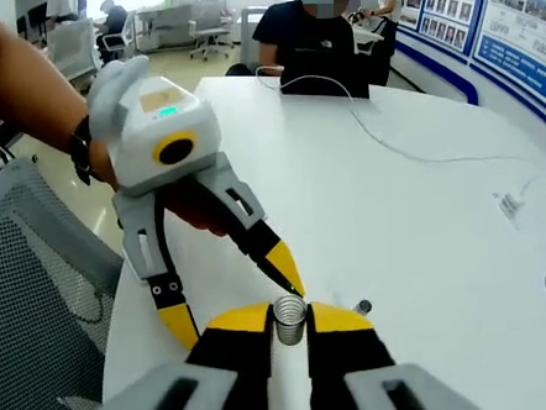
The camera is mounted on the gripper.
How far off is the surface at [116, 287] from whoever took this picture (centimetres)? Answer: About 24.9 cm from the camera.
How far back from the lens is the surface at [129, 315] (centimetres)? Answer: I'd estimate 21.5 cm.
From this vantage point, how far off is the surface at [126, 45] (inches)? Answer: Depth: 112.7 in.
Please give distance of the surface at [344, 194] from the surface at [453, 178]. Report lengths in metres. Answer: Around 0.236 m, point to point.
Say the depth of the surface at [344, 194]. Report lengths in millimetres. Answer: The surface at [344, 194] sits about 350 mm away.
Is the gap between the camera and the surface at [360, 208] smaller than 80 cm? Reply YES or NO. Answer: YES.
